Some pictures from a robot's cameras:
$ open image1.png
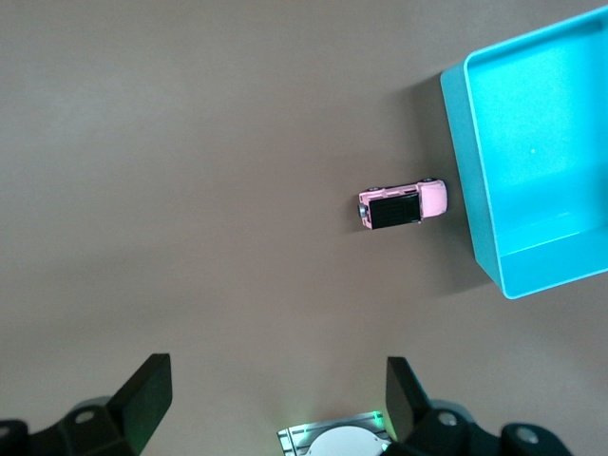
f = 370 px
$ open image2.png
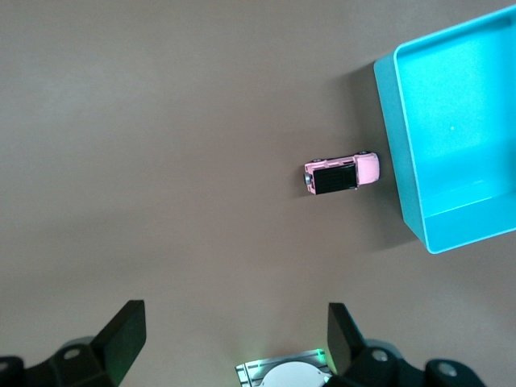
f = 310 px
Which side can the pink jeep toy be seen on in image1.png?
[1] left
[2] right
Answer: [2]
